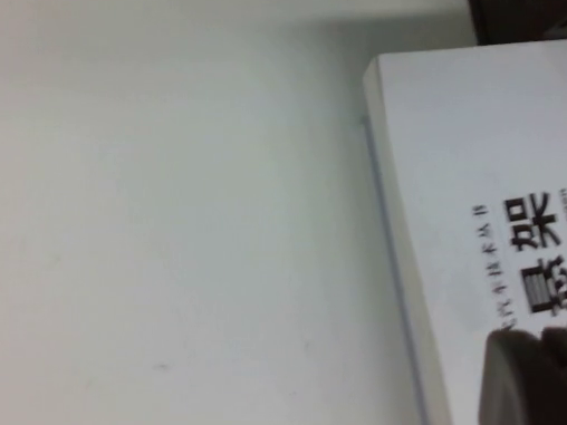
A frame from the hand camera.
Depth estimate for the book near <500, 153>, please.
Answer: 31.4 cm
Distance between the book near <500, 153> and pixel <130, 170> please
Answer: 17.1 cm
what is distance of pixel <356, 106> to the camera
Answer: 34.6 cm
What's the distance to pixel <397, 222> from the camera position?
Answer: 30.8 cm
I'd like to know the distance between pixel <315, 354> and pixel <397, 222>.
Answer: 7.1 cm
